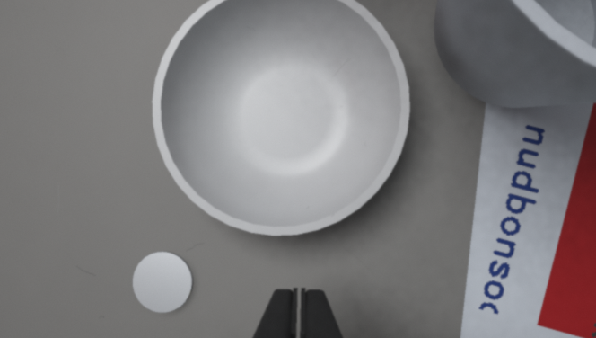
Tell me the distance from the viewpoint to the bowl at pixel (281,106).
203 mm

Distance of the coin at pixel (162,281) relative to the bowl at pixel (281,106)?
83 mm

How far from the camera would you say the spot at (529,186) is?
198 mm

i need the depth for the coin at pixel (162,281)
207 mm

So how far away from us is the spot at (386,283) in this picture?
201 mm

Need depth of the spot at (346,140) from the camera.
199 mm

